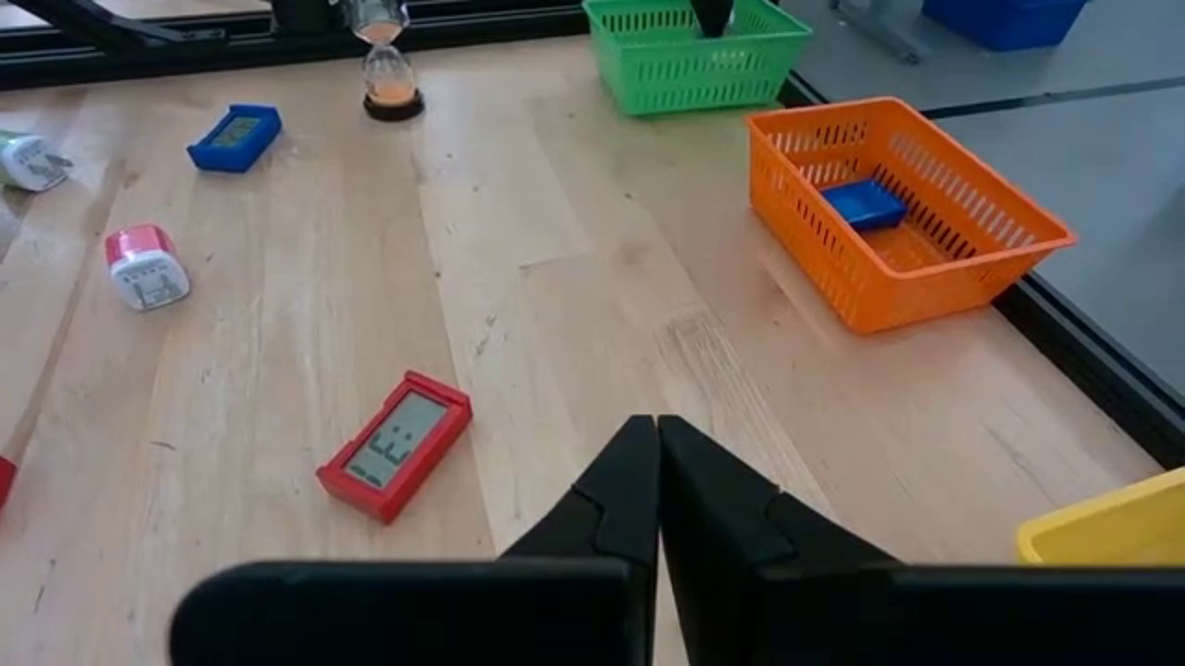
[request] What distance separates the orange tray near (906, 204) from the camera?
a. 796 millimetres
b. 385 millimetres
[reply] b
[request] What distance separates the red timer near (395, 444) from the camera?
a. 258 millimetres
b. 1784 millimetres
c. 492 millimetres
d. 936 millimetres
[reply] a
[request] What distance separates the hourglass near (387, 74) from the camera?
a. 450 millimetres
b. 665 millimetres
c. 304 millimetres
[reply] a
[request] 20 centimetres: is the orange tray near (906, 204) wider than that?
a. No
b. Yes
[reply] a
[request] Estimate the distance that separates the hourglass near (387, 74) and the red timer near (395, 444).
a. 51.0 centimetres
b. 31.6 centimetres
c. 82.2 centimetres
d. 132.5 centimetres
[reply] b
